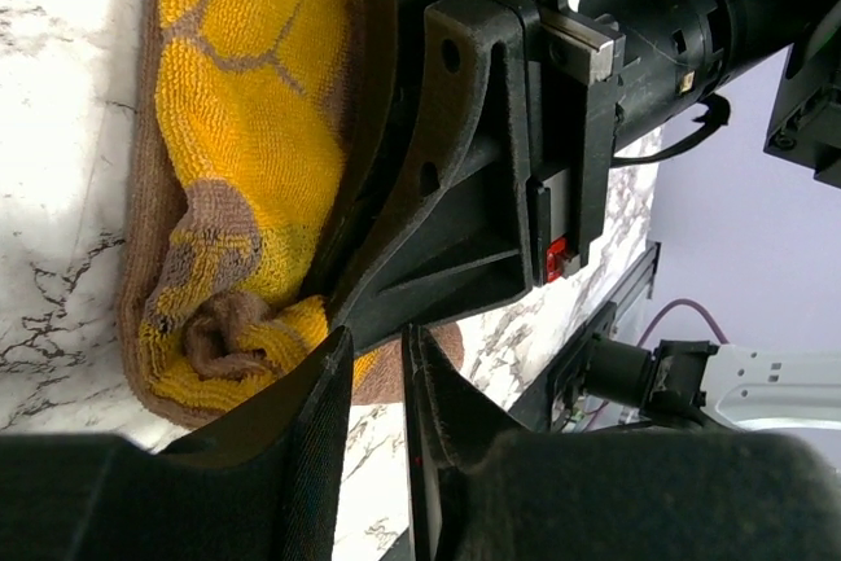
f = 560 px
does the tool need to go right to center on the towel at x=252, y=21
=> No.
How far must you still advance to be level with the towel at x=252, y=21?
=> Approx. 0.065 metres.
